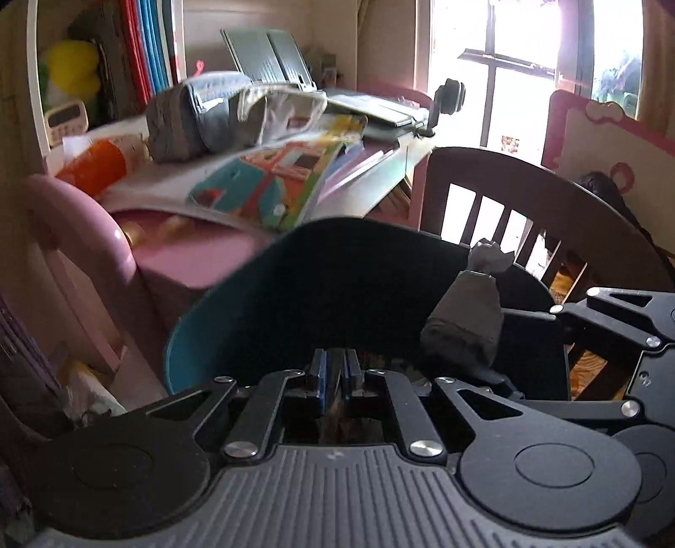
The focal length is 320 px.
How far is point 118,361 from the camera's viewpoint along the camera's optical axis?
63.7 centimetres

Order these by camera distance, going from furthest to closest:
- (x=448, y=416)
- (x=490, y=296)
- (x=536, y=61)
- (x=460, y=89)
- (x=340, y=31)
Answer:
(x=536, y=61) > (x=340, y=31) > (x=460, y=89) > (x=490, y=296) > (x=448, y=416)

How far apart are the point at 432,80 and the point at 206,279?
130.1 cm

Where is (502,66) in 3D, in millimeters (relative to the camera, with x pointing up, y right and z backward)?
(1717, 1344, -1810)

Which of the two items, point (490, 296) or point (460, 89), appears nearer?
point (490, 296)

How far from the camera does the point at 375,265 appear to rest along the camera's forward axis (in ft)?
0.966

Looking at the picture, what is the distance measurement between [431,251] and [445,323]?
13.5 centimetres

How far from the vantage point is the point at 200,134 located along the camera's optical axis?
1.063 ft

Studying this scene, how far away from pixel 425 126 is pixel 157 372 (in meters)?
0.656

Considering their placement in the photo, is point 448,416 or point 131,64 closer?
point 448,416

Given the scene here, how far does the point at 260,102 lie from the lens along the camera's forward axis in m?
0.326

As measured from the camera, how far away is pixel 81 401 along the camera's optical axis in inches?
16.21

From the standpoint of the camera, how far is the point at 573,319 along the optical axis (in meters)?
0.119

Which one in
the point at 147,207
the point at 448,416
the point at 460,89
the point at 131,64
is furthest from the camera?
the point at 460,89

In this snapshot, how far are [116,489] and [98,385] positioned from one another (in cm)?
70.1

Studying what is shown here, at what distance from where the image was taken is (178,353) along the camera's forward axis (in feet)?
0.493

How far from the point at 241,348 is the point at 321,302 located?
0.107 metres

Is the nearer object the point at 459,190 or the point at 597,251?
the point at 597,251

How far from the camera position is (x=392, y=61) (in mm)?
979

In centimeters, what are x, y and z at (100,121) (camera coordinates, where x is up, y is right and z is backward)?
(27.2, -39.8, -37.1)

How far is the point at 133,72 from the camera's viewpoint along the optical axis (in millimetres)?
346

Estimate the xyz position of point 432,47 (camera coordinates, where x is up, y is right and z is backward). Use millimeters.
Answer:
(950, 400, -973)

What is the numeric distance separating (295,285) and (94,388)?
0.573m
